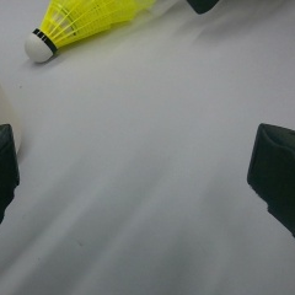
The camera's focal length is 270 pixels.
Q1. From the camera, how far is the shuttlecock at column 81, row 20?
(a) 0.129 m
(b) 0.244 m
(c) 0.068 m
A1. b

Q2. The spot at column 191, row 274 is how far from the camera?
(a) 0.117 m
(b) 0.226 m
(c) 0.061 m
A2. a

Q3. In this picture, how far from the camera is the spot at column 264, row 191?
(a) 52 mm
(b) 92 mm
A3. b

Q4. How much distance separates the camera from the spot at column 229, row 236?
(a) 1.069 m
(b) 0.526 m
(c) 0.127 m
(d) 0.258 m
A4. c

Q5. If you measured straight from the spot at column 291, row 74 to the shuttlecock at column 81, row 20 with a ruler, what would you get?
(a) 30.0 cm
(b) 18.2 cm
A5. b

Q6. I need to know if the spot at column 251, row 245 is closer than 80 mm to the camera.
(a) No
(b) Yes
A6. a

